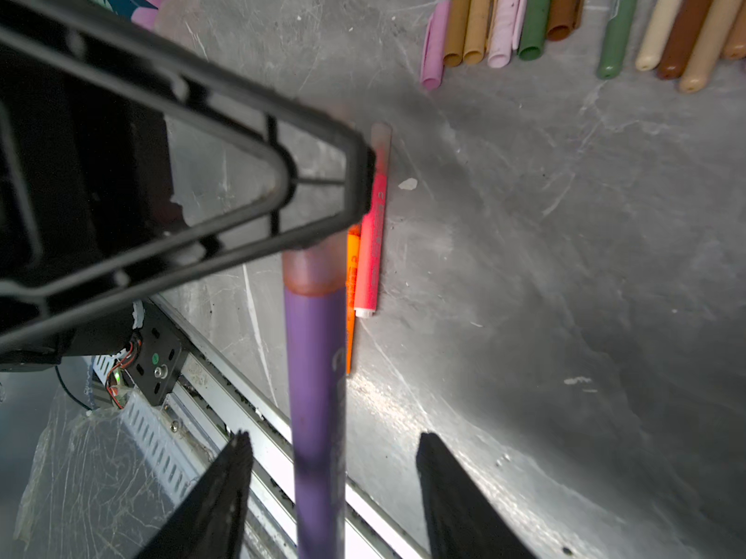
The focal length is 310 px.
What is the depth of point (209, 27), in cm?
39.0
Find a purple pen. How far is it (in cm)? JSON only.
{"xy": [314, 387], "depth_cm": 7.7}
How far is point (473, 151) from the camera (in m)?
0.209
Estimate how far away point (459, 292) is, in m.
0.199
